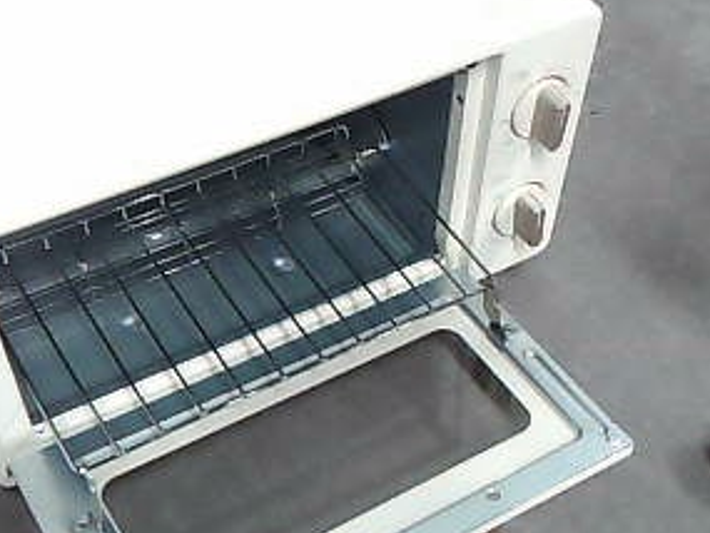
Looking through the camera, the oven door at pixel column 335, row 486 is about 0.632 meters away.
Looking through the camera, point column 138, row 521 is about 0.614 meters away.
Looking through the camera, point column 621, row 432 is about 0.602 meters away.
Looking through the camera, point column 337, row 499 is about 0.625 meters away.
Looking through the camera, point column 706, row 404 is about 0.676 meters away.
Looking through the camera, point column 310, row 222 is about 0.732 meters away.
